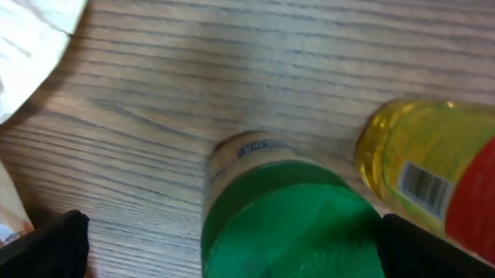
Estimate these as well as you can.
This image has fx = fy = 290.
What left-right shift would put the TCP in line with the label at pixel (490, 207) (centimeters)? A rough figure will do. Don't use digits. Answer: Eight centimetres to the right
Find the depth of the label at pixel (490, 207). (Unit: centimeters) A rough figure will do. Don't use digits. Answer: Nine centimetres
